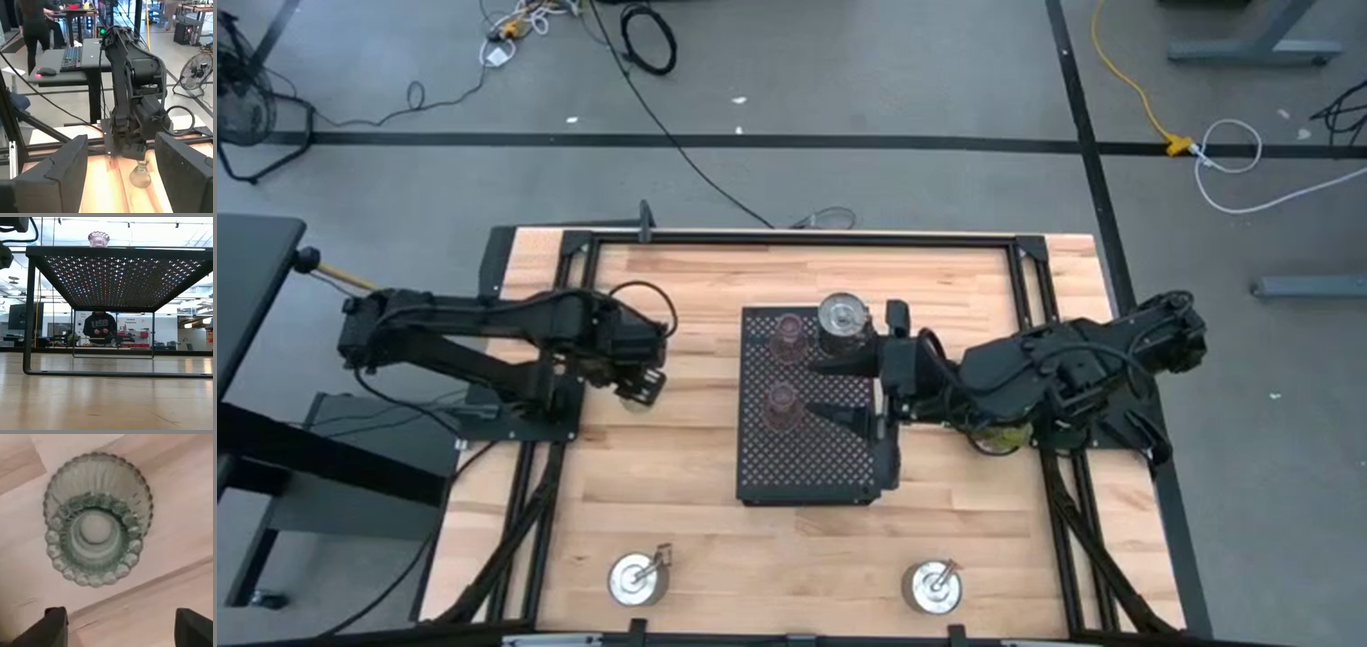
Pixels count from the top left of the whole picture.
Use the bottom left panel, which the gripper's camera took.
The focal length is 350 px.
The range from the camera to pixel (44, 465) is 0.22 m.
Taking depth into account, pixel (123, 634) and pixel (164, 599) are 0.04 m apart.
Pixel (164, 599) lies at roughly 0.24 m from the camera.
